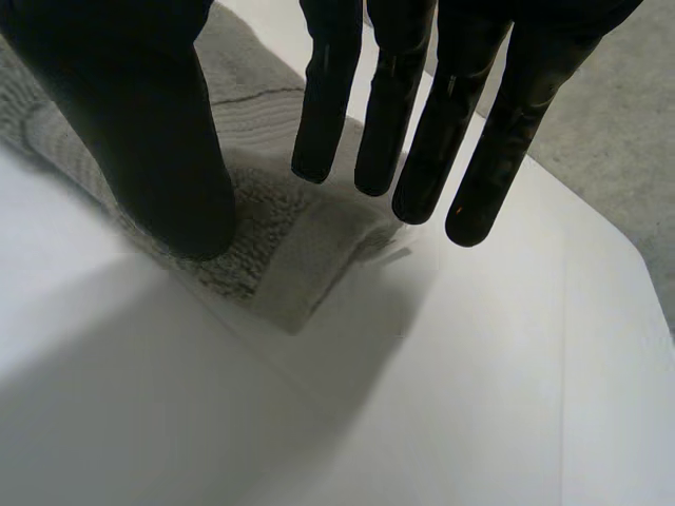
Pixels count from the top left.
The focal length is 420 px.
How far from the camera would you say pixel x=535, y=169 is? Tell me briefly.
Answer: Its depth is about 523 millimetres.
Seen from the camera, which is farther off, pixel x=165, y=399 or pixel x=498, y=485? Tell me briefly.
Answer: Pixel x=498, y=485 is further.
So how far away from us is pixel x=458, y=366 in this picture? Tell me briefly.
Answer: It's about 184 millimetres away.
